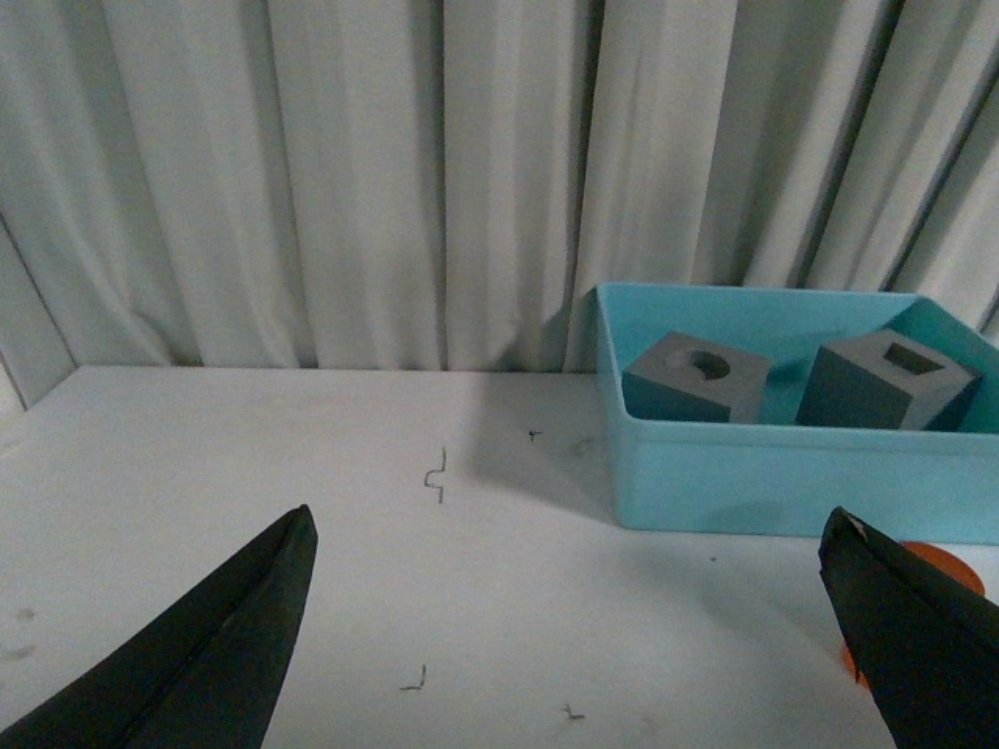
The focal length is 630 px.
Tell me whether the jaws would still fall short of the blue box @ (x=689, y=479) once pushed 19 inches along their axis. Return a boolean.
False

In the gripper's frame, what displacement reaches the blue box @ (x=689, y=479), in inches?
Right by 4.9 inches, down by 8.0 inches and forward by 10.4 inches.

